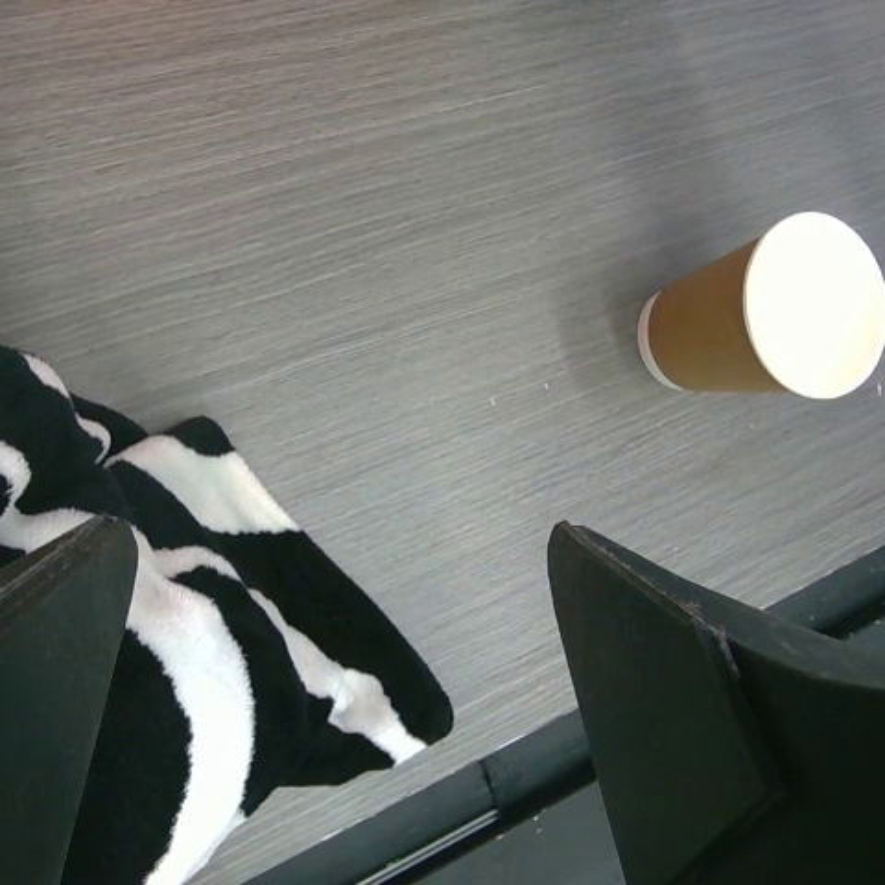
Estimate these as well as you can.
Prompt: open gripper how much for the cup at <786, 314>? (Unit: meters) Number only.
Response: 0.077

